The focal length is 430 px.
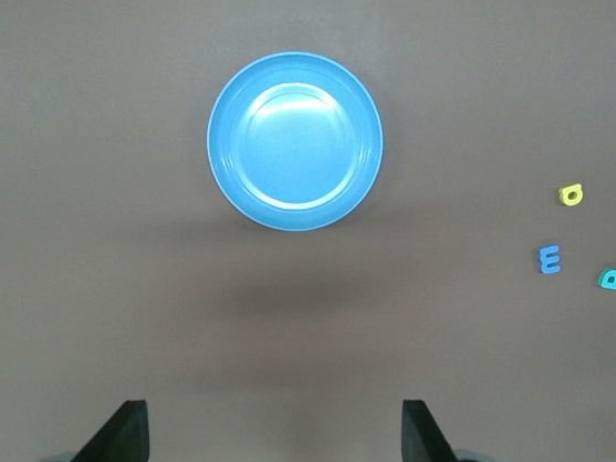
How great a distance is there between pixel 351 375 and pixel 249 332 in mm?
153

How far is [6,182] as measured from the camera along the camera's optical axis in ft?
1.67

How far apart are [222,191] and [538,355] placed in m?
0.48

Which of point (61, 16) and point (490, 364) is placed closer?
point (61, 16)

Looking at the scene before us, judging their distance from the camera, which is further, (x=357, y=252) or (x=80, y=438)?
(x=80, y=438)

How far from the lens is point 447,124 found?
511 millimetres

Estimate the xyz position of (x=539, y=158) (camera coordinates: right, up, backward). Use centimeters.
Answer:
(28.0, 8.8, -52.3)

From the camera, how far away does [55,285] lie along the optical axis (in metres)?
0.54

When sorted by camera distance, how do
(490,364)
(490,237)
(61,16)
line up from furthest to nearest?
(490,364)
(490,237)
(61,16)

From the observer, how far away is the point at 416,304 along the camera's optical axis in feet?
1.85

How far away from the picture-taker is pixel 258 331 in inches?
22.25

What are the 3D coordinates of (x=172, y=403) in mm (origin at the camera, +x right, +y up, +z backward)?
(-188, -241, -587)

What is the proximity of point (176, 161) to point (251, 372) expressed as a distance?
0.29m

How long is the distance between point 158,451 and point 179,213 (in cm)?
35.4

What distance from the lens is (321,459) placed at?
2.024ft

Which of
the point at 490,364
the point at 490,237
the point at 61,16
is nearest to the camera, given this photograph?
the point at 61,16

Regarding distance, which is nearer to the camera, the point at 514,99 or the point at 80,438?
the point at 514,99

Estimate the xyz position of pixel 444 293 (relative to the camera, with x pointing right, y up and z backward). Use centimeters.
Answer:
(17.8, -8.2, -56.1)

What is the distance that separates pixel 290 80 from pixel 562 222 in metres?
0.38

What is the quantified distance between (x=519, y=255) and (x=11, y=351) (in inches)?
26.79

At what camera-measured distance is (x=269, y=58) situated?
46.8 centimetres

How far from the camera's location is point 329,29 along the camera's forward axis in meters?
0.48

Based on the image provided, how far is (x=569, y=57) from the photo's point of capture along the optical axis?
497mm
